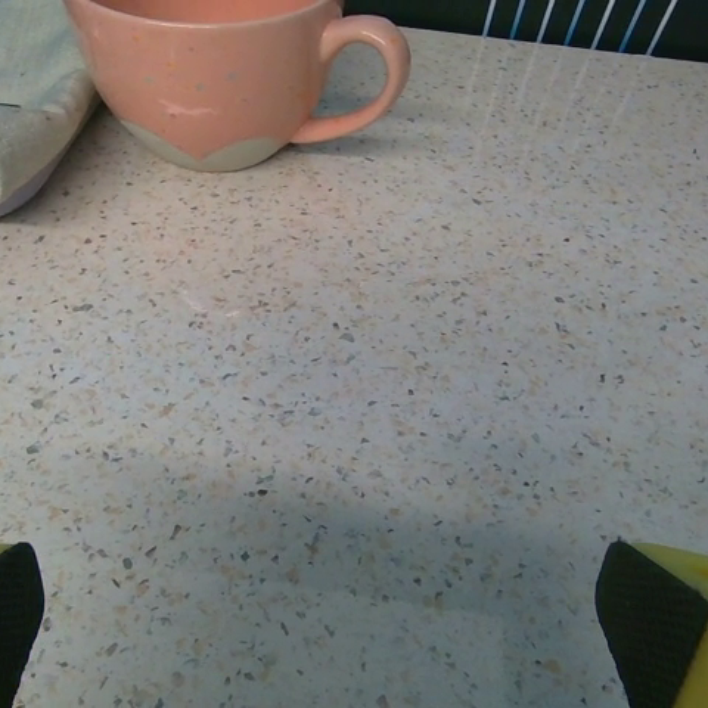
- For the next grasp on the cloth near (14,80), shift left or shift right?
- Left
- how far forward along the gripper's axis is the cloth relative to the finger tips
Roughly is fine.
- 25 centimeters
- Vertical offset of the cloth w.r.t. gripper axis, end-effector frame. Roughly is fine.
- 7 centimeters up
